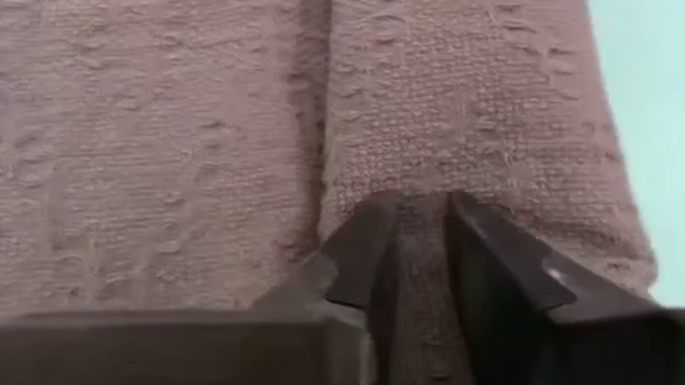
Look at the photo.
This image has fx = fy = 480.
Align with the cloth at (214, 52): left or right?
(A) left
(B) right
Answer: A
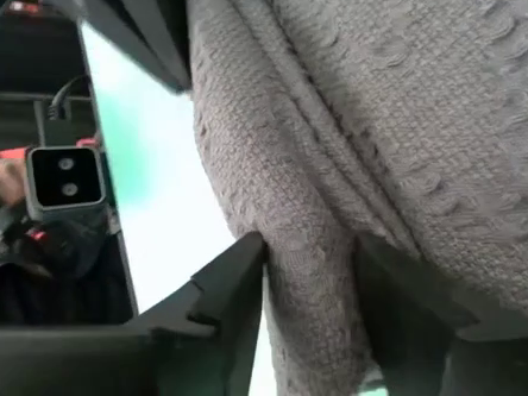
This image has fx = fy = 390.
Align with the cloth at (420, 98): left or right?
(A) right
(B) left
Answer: A
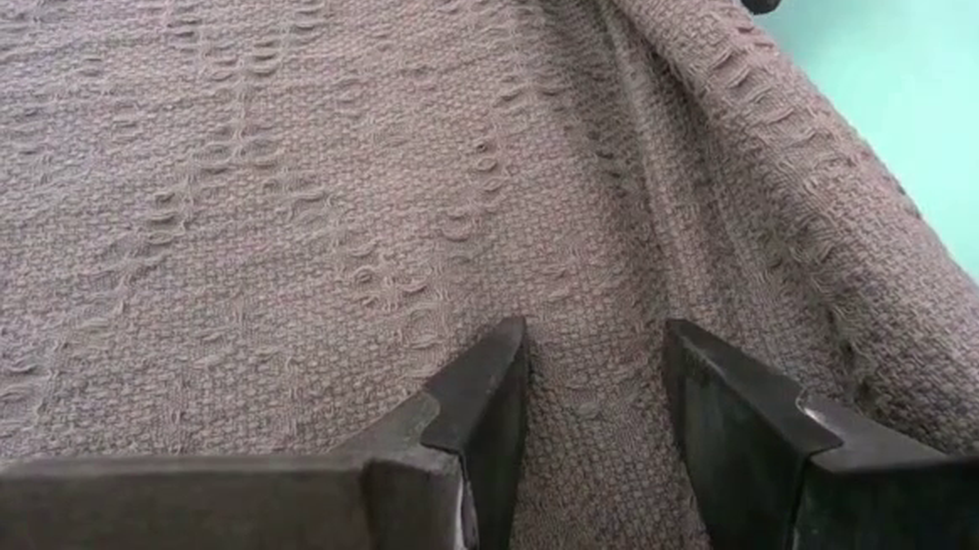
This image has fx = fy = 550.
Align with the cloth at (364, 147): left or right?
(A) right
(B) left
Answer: B
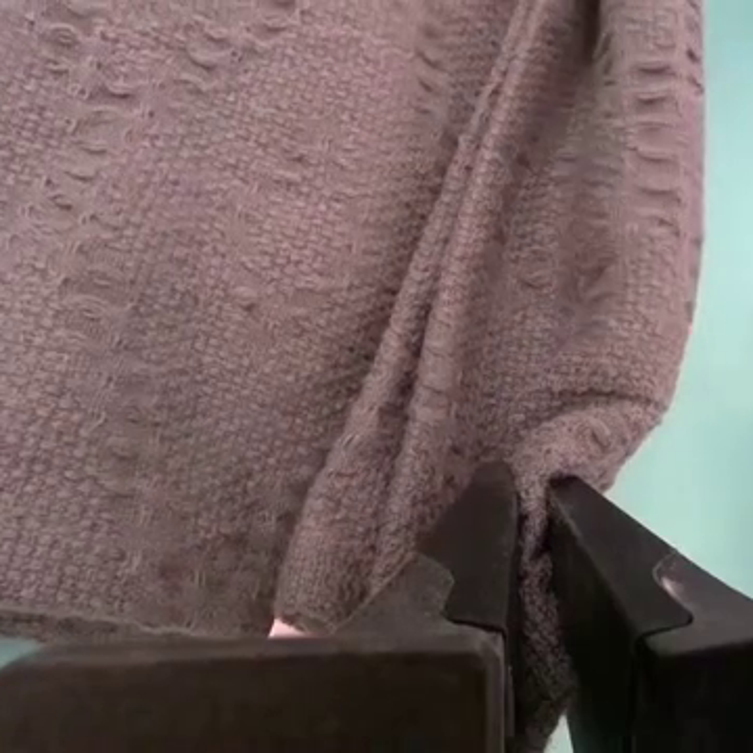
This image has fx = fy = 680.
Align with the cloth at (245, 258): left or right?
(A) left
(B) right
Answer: A
